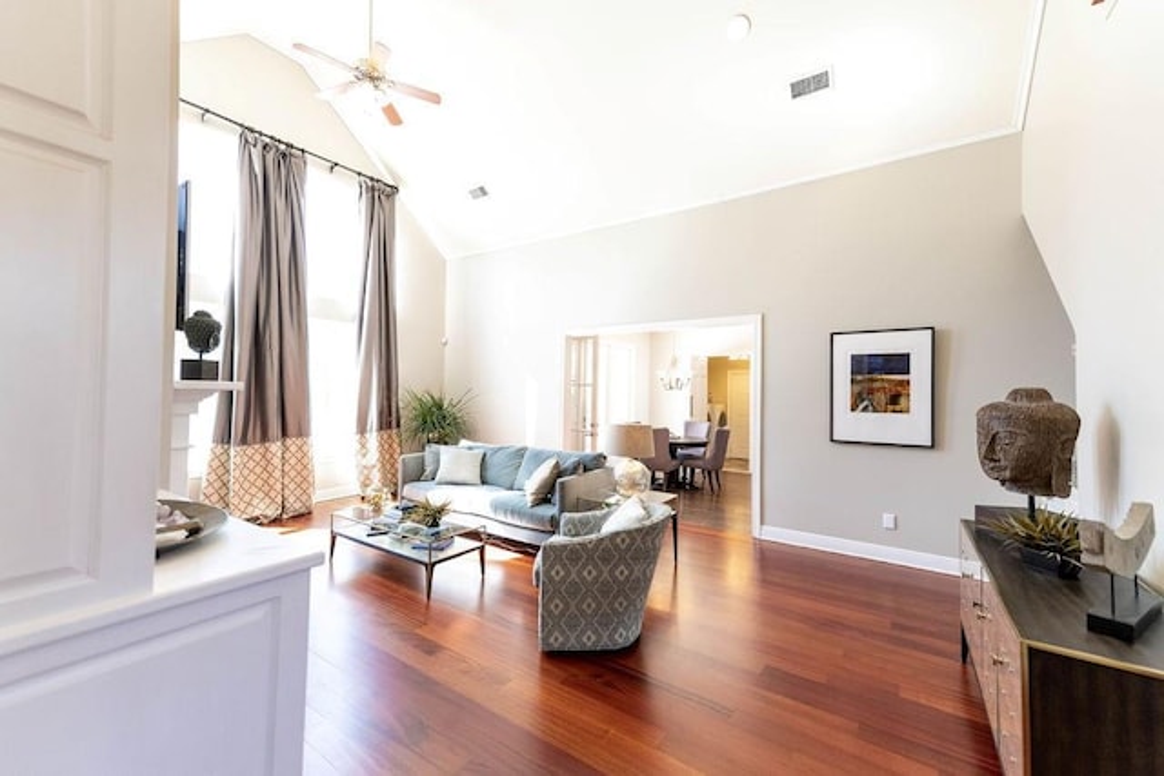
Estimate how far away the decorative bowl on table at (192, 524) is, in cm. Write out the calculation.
Edges: (160, 523), (225, 523)
True size ≈ 15.3 cm
Size in the image = 225 - 160 = 65 px
Focal length ≈ 490 px
Depth = focal length * true size / size in the image = 490 * 15.3 / 65 = 115.3 cm
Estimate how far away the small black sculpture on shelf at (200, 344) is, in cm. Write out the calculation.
Edges: (203, 310), (198, 380)
True size ≈ 33.8 cm
Size in the image = sqrt((203 - 198)^2 + (380 - 310)^2) = 70 px
Depth = focal length * true size / size in the image = 490 * 33.8 / 70 = 236.6 cm
